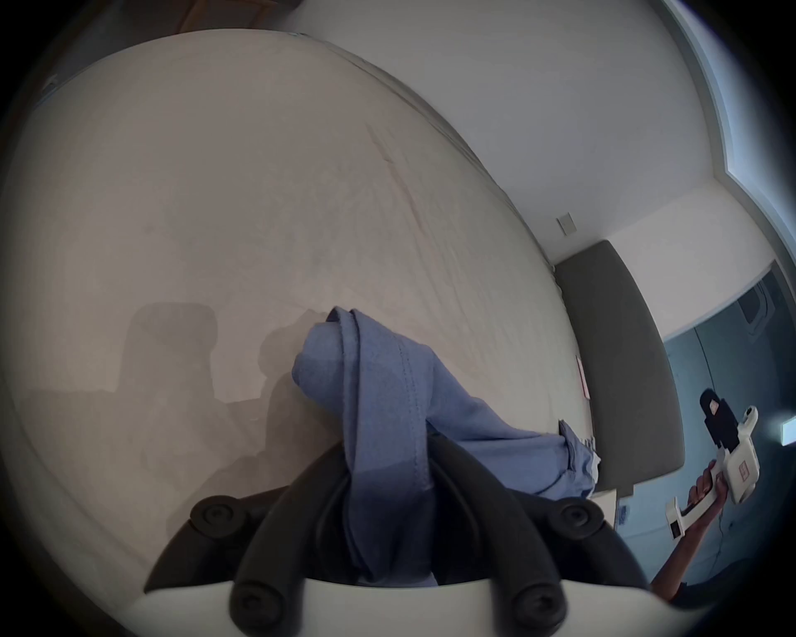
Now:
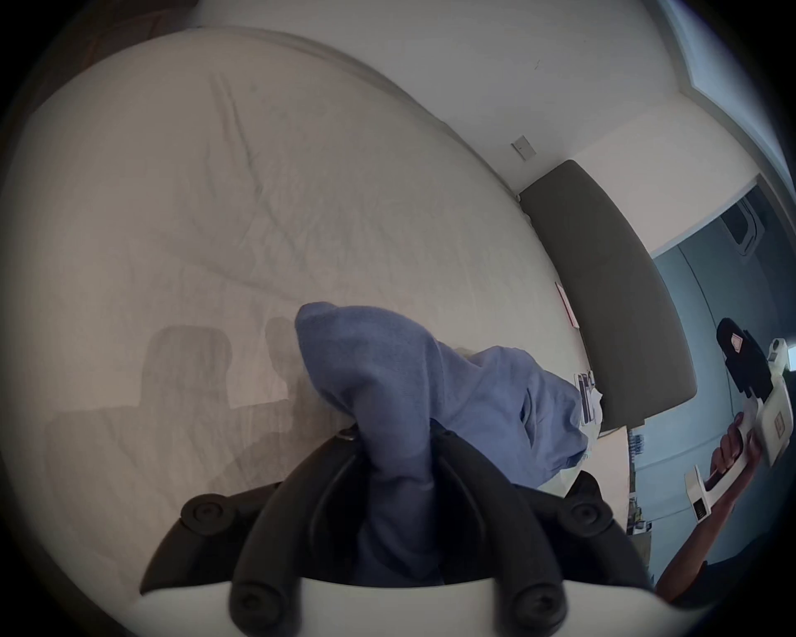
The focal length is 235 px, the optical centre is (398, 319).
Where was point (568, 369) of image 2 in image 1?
[577, 433]
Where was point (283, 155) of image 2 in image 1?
[452, 258]
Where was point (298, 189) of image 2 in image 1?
[467, 295]
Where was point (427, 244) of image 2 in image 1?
[517, 338]
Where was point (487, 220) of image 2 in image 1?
[539, 305]
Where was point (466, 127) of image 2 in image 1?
[521, 198]
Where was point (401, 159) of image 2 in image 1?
[497, 254]
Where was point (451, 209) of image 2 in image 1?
[523, 301]
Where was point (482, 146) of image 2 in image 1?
[531, 217]
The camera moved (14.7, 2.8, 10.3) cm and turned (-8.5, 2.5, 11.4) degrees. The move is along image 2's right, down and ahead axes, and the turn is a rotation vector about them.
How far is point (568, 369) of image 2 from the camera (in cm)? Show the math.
Same point in image 1: (577, 433)
Lens distortion: too large to triangulate
Depth ≈ 52.3 cm
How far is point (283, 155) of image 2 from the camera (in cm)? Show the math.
Same point in image 1: (452, 258)
Lens distortion: too large to triangulate
Depth ≈ 17.5 cm
